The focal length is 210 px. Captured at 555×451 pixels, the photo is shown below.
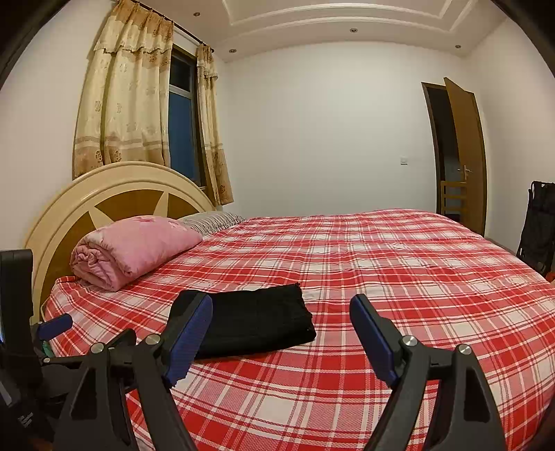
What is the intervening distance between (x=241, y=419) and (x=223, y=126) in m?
2.716

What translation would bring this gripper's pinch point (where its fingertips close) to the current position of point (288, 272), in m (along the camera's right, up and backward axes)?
(0.025, -0.073, -0.548)

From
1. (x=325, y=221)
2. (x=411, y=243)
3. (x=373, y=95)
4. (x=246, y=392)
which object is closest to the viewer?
(x=246, y=392)

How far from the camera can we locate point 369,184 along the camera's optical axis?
7.270ft

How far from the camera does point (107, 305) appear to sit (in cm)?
48.0

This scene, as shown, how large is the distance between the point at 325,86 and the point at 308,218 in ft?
5.807

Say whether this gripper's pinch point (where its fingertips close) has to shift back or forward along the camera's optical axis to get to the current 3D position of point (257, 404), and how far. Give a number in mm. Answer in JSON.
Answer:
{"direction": "forward", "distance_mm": 105}

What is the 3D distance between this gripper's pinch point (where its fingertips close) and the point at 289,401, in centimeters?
22.2

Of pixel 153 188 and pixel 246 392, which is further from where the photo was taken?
pixel 153 188

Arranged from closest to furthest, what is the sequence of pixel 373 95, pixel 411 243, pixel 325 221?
pixel 411 243, pixel 325 221, pixel 373 95

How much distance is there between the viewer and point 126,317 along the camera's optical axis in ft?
1.426

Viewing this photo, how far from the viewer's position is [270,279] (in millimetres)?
640

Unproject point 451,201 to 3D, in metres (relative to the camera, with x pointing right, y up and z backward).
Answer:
(2.160, 0.470, -2.019)

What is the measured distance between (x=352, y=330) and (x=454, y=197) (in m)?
2.505

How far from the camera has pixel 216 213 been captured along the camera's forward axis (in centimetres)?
149.1

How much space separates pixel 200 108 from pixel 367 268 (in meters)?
2.077

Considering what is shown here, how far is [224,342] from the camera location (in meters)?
0.330

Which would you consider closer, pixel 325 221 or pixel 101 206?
pixel 101 206

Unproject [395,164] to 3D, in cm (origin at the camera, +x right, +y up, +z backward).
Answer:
(133.6, 85.2, -210.6)

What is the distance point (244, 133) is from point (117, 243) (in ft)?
7.177

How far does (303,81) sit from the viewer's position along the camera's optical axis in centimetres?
206.1

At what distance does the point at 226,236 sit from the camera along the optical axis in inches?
47.14

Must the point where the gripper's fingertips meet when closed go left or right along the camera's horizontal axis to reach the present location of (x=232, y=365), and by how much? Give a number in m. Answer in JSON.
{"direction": "left", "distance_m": 0.082}

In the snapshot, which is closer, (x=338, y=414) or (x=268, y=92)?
(x=338, y=414)

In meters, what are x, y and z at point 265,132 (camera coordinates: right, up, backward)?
(-0.176, 1.254, -2.297)

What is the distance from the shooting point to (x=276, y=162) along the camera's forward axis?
235.1 centimetres

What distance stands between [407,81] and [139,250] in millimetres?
3131
